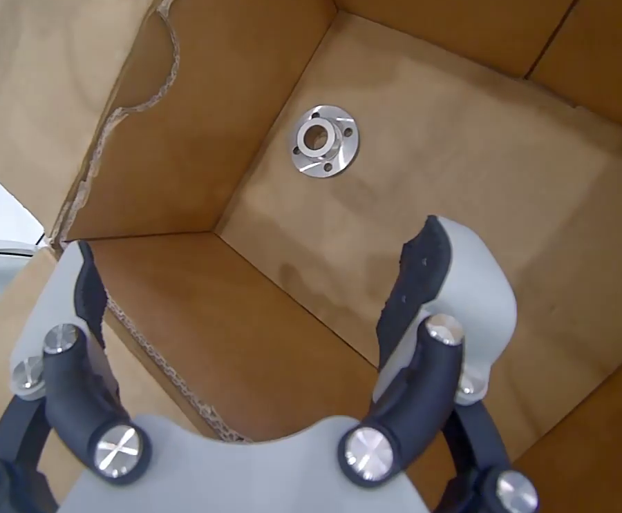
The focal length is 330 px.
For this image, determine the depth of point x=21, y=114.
15.8cm
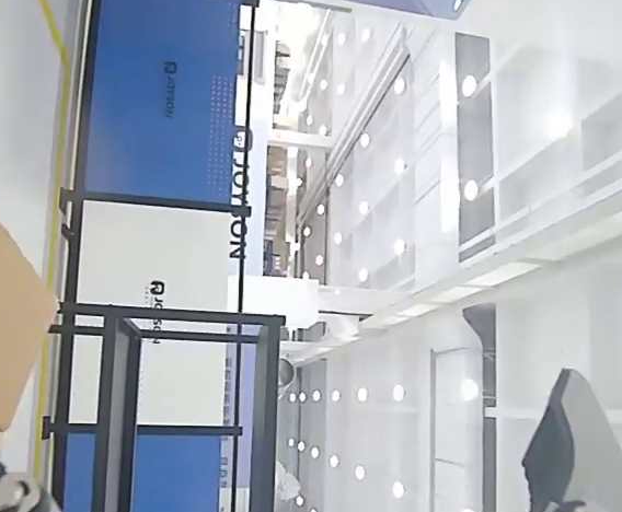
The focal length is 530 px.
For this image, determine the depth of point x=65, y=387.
302.6cm
